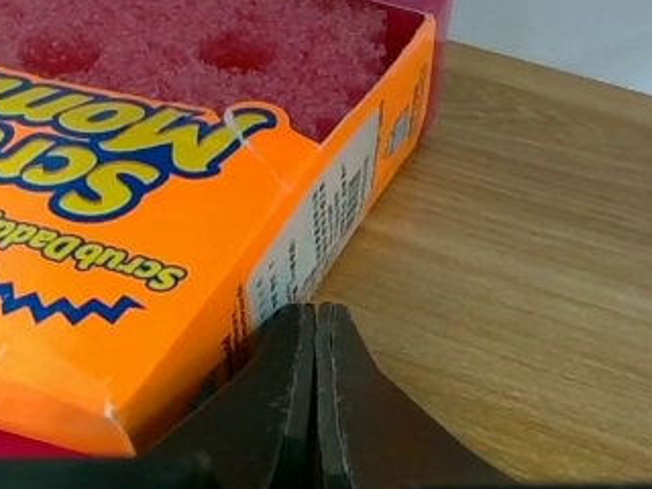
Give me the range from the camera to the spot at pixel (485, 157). 20.3 cm
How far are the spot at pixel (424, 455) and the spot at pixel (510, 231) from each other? 11.2 cm
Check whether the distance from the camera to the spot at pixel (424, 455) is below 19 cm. yes
